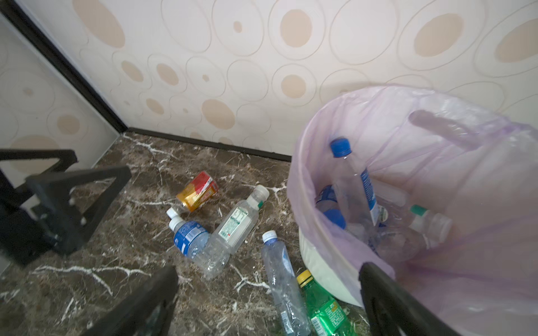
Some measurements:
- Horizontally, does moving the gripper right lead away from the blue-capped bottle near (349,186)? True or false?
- False.
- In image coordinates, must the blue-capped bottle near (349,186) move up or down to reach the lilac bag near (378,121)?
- Up.
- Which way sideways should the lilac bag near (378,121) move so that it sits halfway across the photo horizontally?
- Left.
